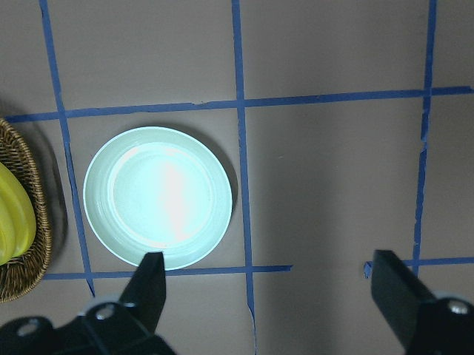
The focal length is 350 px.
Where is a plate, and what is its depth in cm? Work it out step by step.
Pixel: (157, 192)
Edge pixels: (83, 187), (231, 207)
Size in the image = sqrt((231 - 83)^2 + (207 - 187)^2) = 149 px
Real size: about 19.7 cm
Distance = focal length * real size / size in the image = 350 * 19.7 / 149 = 46.3 cm
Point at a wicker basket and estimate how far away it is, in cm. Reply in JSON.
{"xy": [24, 271], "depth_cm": 49.2}
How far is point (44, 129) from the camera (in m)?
0.46
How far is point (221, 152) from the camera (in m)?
0.46
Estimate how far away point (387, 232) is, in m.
0.48
